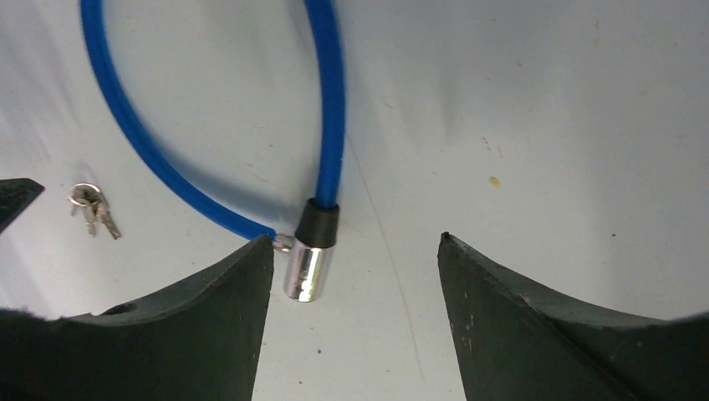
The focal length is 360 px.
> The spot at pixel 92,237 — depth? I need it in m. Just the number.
0.32
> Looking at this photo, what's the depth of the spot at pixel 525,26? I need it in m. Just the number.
0.15
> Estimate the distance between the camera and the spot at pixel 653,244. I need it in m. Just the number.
0.16
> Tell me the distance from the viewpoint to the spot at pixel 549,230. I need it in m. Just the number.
0.17
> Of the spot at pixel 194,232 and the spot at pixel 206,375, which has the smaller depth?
spot at pixel 206,375
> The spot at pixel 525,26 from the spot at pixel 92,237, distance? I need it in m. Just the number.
0.36
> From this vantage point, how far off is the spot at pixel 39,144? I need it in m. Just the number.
0.30
